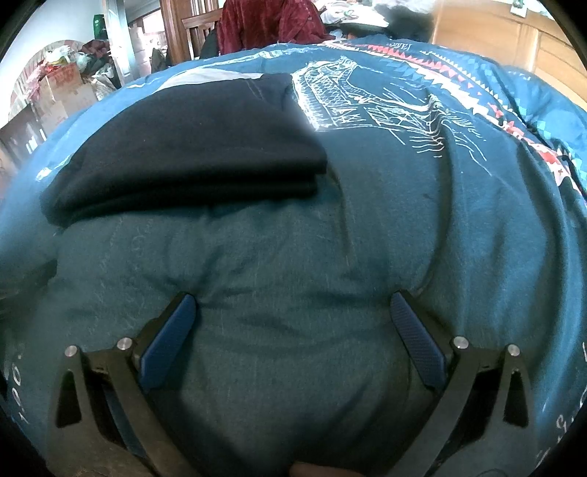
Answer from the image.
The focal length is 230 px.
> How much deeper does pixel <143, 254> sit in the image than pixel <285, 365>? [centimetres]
My estimate is 2.9 cm.
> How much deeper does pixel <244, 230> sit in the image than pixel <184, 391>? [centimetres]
My estimate is 4.6 cm.
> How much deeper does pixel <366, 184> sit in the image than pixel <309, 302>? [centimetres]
My estimate is 3.7 cm.
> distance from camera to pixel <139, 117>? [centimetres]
It's roughly 16.9 cm from the lens.
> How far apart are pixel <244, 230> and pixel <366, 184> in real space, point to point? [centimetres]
Estimated: 7.6 cm.
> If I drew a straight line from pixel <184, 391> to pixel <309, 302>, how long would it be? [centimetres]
Somewhere around 6.8 cm.
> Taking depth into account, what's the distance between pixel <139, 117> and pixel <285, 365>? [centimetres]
Approximately 24.4 cm.
